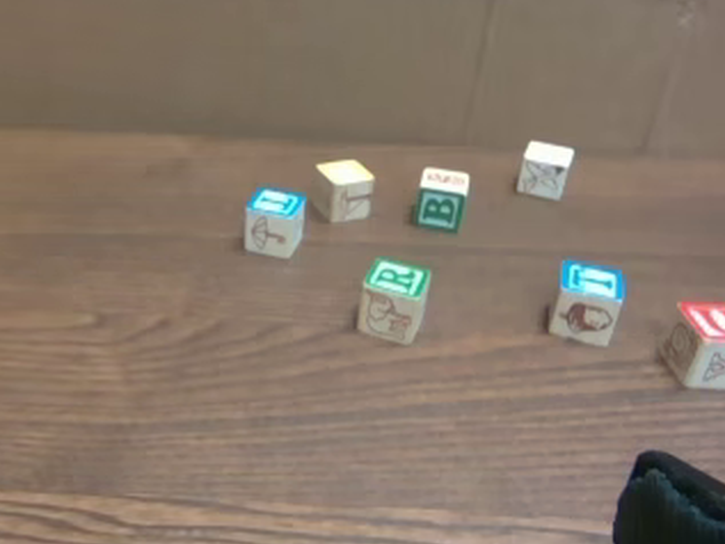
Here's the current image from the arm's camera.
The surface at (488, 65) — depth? In this image, the depth of the surface at (488, 65) is roughly 60.9 cm.
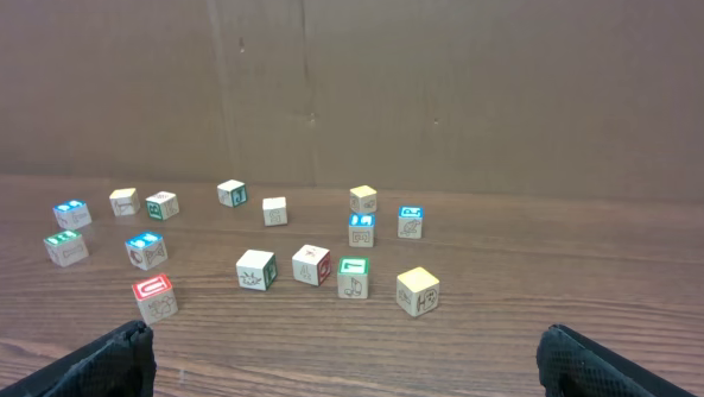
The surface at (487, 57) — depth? In this image, the depth of the surface at (487, 57) is roughly 52.9 cm.
